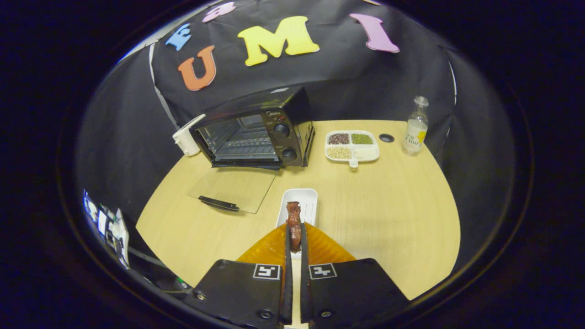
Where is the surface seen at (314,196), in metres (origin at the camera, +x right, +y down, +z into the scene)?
(0.035, 0.066, 0.284)

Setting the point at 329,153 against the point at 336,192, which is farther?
the point at 329,153

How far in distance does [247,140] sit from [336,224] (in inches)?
16.92

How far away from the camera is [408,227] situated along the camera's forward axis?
20.1cm

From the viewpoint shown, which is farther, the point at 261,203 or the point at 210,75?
the point at 210,75

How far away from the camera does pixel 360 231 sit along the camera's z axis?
23.2 centimetres

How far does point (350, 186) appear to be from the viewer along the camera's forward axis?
324 mm

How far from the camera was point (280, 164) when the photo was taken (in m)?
0.397

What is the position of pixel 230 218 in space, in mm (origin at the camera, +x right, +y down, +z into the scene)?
(-166, 148, 322)

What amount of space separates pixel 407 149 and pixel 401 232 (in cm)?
27.3

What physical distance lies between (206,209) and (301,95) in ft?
1.565

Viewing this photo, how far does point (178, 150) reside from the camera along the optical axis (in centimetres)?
87.0

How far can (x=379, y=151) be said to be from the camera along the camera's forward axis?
1.218 ft

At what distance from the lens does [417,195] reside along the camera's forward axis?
0.816 feet

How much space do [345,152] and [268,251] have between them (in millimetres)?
370

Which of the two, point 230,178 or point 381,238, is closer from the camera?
point 381,238

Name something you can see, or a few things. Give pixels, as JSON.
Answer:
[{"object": "food", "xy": [293, 219]}]

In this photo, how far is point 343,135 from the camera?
470 millimetres
